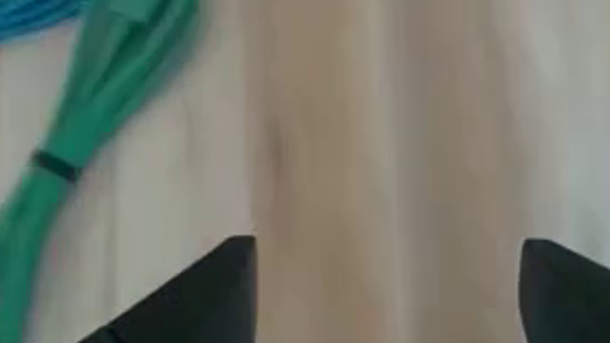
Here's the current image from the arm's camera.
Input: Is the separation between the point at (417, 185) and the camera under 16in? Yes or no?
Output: Yes
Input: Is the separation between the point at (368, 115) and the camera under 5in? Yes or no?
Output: No
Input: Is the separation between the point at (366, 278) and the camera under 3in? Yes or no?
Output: No
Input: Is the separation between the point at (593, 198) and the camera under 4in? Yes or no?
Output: No
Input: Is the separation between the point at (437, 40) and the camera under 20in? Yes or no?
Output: Yes
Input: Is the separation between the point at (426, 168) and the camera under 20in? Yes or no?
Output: Yes
